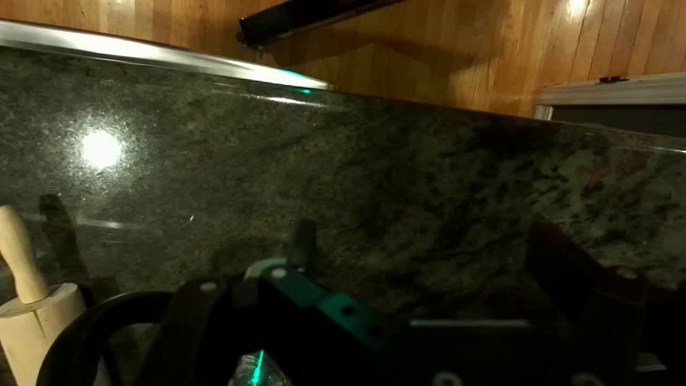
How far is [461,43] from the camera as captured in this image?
4.216ft

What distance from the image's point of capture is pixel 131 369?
410 mm

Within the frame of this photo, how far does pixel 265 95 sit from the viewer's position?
36.0 cm

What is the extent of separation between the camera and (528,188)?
400 millimetres

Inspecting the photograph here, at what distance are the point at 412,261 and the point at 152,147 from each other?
27.6cm

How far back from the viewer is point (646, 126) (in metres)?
0.91

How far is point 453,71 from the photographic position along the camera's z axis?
4.282ft

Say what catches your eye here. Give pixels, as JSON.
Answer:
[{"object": "kettle", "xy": [260, 369]}]

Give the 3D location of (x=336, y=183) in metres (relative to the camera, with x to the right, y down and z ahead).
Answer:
(-0.008, -0.011, 0.382)

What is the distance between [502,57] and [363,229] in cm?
115.2

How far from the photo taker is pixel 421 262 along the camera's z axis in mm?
408

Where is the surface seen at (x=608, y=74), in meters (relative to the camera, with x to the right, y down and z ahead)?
(0.899, -0.409, 1.345)

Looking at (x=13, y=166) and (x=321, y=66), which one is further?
(x=321, y=66)

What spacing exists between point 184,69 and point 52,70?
0.11 meters

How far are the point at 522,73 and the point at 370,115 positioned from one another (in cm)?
116.0

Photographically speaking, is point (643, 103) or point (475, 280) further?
point (643, 103)

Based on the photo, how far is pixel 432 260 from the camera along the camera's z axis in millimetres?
409

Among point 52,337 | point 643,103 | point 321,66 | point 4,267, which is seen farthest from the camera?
point 321,66
